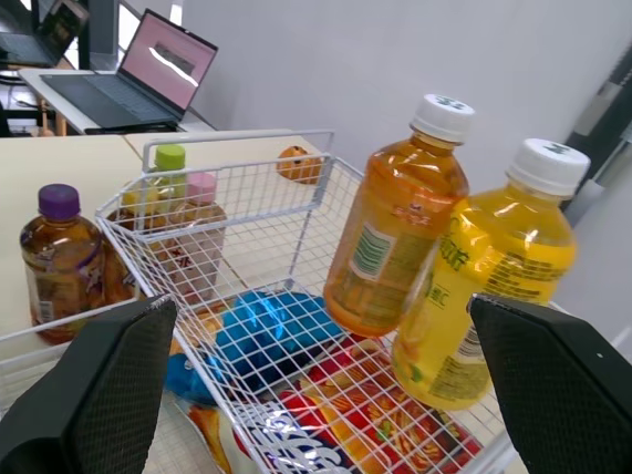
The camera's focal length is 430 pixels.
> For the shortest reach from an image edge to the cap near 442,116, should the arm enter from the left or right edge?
right
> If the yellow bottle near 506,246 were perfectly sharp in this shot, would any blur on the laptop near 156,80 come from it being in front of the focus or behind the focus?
behind the focus
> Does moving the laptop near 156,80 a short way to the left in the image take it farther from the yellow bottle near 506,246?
yes
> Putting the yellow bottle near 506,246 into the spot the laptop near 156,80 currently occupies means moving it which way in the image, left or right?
left
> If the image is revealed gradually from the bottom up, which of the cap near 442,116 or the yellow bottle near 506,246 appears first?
the yellow bottle
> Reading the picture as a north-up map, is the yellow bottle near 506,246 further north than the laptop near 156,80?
no
